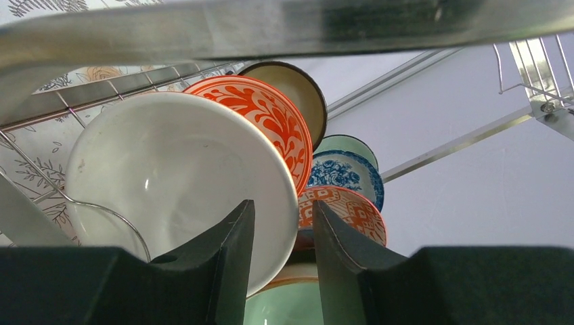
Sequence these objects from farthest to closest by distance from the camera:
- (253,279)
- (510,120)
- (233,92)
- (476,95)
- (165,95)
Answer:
(476,95) > (510,120) > (233,92) > (253,279) > (165,95)

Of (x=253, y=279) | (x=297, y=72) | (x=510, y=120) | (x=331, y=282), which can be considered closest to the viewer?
(x=331, y=282)

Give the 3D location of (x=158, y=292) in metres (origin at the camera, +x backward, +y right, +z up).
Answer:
(-0.045, -0.020, -0.020)

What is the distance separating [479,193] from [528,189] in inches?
3.00

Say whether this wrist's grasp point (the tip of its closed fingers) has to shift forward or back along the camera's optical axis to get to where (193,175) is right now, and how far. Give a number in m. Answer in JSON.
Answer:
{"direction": "forward", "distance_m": 0.021}

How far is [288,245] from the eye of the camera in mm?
147

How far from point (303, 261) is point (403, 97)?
0.61 m

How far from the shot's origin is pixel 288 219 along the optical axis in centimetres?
14.5

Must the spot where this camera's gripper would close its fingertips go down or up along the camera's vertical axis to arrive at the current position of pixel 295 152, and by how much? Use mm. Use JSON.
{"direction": "up", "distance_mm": 29}

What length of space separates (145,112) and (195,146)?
0.03 metres

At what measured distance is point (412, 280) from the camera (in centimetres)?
4.0

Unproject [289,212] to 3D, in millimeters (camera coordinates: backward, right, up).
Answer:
(-144, 0, -23)

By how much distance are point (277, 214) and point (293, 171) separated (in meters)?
0.08

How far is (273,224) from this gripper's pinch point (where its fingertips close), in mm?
13

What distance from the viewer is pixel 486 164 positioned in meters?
0.57

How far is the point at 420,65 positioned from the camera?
65.2cm

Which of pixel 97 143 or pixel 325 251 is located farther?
pixel 97 143

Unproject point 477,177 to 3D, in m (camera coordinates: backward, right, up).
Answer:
(-0.571, 0.374, -0.023)

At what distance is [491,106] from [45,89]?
0.69 m

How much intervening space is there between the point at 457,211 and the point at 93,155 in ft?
2.04

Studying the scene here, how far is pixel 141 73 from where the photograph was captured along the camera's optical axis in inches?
11.60

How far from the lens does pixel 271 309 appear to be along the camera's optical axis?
0.639 ft

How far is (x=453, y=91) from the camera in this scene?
2.047ft

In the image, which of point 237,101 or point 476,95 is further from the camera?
point 476,95

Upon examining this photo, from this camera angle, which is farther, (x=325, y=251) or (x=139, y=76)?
(x=139, y=76)

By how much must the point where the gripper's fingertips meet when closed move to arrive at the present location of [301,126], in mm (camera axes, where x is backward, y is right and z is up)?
(-60, 12, 47)

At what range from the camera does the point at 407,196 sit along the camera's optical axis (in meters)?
0.63
